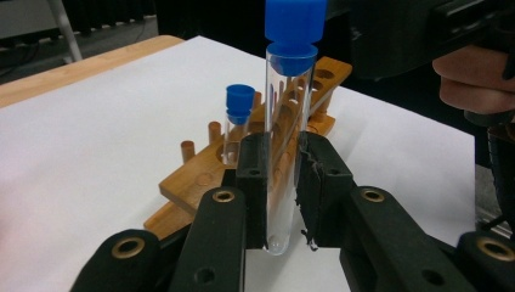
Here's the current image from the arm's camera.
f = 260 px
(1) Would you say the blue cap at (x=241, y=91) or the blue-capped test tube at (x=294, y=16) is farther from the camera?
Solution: Probably the blue cap.
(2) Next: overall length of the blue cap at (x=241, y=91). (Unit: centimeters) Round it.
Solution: About 2 cm.
